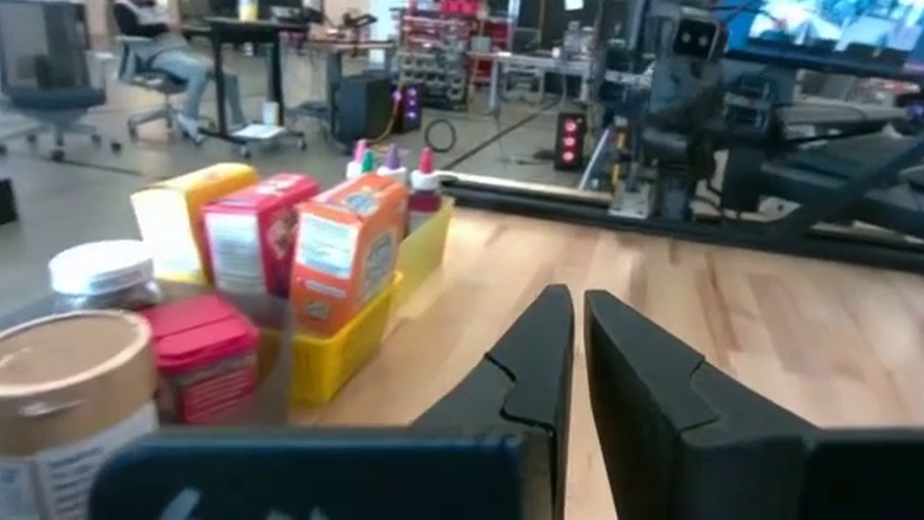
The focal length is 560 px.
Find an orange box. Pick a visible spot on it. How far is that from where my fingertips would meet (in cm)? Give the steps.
Where the fingertips would meet: pixel (580, 310), depth ≈ 11.0 cm
Orange box: pixel (355, 216), depth ≈ 30.5 cm
Forward = object depth − fingertip depth = 30.5 − 11.0 = 19.5 cm
Right of the fingertips ≈ -10.4 cm
Down from the fingertips ≈ -1.7 cm
Total distance = √(forward² + right² + down²) = √(19.5² + (-10.4)² + (-1.7)²) = 22.2 cm
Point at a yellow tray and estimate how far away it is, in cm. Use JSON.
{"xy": [332, 357], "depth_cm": 30.9}
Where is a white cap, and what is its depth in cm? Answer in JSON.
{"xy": [99, 266], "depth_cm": 24.6}
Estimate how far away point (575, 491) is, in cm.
27.7
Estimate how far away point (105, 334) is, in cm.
21.5
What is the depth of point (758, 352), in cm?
40.3
